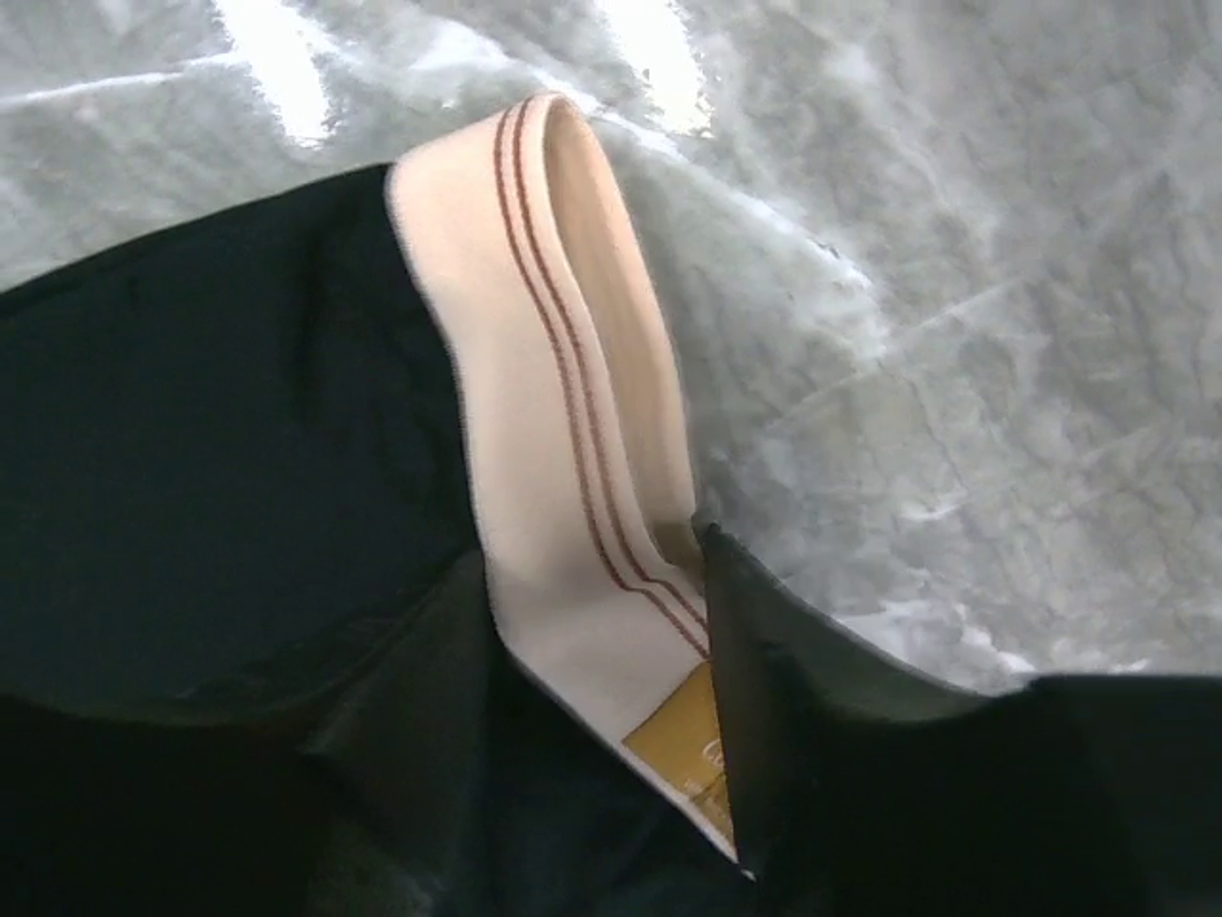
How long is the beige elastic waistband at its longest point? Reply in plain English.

That's around 127 millimeters.

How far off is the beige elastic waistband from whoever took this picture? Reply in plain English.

That's 123 millimeters.

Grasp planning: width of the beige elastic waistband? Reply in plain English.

I'd say 39 millimeters.

